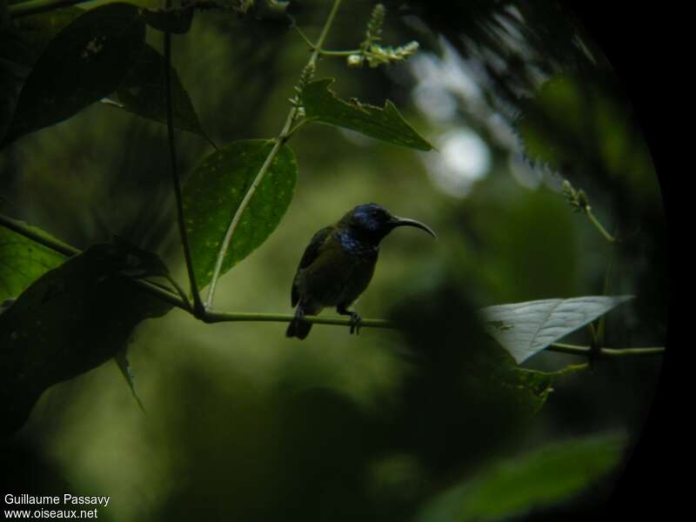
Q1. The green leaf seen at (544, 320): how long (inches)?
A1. 2.9in.

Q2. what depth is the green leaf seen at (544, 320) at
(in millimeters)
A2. 591mm.

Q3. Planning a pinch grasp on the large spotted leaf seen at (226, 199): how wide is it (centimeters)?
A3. 5.5cm.

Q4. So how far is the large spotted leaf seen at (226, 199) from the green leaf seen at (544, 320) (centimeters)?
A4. 19.1cm.

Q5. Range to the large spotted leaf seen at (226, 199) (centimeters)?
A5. 65.9cm.

